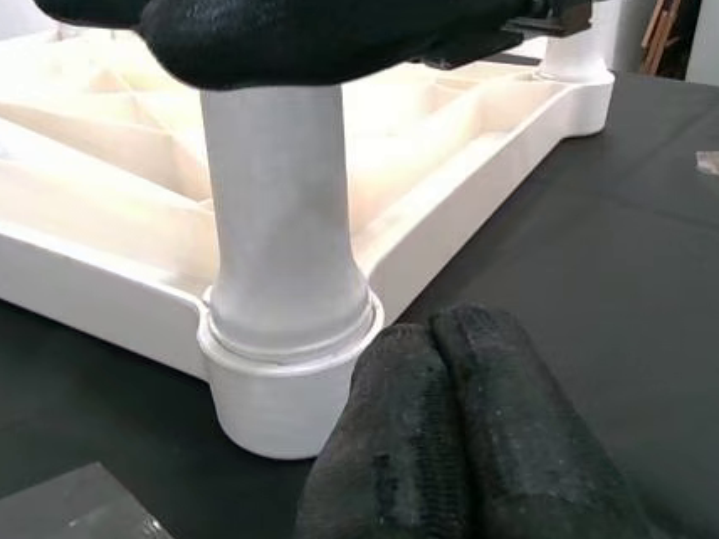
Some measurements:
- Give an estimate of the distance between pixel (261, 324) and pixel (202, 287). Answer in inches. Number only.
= 2.1
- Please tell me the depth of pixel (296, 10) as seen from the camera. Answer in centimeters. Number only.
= 9.9
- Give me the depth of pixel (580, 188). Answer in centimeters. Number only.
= 40.0
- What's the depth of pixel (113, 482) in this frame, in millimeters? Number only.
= 208
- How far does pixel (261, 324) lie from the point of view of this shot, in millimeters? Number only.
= 202
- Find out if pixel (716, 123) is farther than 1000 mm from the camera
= No.
